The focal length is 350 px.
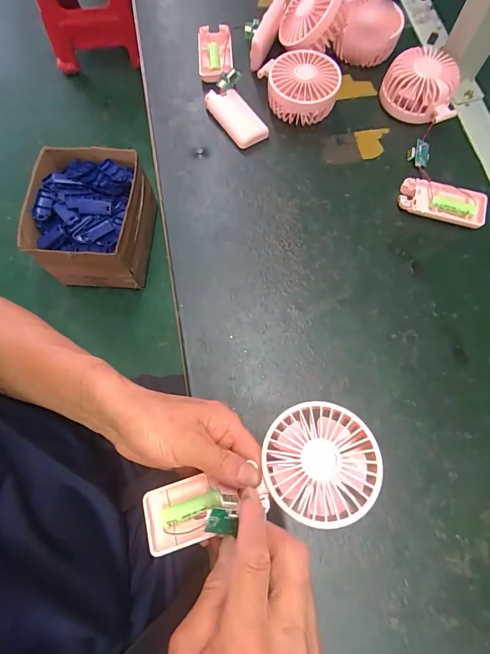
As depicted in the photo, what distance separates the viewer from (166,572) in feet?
1.23

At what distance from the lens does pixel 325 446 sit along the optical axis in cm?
26.5

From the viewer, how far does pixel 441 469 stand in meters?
0.33

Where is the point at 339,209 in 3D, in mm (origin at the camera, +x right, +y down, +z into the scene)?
(112, -140, 413)

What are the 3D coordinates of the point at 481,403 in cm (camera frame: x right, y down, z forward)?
(23.5, 7.5, 35.0)

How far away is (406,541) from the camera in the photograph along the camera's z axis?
31.3 centimetres

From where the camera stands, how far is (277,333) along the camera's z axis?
366mm

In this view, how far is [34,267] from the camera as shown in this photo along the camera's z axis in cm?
121.8

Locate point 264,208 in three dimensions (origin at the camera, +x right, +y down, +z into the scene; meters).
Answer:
(0.023, -0.142, 0.412)

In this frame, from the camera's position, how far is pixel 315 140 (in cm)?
44.1

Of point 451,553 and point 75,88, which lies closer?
point 451,553

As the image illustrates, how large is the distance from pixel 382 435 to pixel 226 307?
7.95 inches

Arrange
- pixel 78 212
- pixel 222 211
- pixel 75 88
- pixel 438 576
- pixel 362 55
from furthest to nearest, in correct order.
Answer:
pixel 75 88 > pixel 78 212 > pixel 362 55 > pixel 222 211 > pixel 438 576

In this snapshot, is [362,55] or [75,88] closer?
[362,55]

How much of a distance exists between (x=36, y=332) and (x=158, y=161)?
0.25m

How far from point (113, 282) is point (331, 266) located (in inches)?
34.40

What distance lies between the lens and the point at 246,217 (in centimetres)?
40.8

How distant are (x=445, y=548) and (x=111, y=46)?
173.1 cm

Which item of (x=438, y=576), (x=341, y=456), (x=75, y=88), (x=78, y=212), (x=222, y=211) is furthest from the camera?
(x=75, y=88)

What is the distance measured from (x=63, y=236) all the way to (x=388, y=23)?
887 mm

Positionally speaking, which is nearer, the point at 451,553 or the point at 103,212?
the point at 451,553

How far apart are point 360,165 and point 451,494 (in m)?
0.38

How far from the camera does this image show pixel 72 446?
35.9 centimetres
